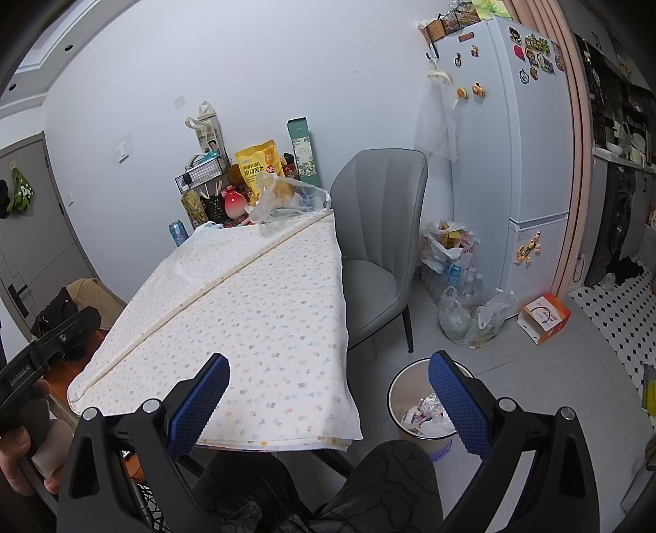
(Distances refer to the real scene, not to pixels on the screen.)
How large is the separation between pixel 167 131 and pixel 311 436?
1495 millimetres

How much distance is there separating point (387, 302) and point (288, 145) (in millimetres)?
880

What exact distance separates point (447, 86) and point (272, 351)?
51.27 inches

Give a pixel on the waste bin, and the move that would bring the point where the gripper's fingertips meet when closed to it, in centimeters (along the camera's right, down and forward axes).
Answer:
(396, 390), offset (18.7, 26.6, 50.8)

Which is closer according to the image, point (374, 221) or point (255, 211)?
point (255, 211)

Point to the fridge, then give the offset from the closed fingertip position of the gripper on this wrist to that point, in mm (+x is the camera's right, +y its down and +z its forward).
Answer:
(521, 144), offset (694, -531, 475)

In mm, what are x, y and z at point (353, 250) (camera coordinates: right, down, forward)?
(111, -136, 1103)

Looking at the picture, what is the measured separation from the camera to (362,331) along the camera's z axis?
784mm

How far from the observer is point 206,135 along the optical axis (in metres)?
0.961

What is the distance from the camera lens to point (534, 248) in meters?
0.856

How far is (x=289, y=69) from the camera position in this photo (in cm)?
88.2

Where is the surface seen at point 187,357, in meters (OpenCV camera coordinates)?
(-0.261, 0.142, 0.403)

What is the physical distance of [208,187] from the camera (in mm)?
1062

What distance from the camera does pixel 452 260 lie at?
1.100 meters

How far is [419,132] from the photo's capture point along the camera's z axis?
107.0 cm

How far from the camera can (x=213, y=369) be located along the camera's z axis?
0.305ft

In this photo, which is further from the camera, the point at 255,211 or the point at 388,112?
the point at 388,112

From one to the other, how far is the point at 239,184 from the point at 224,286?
0.713m

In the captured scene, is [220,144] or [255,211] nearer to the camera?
[255,211]
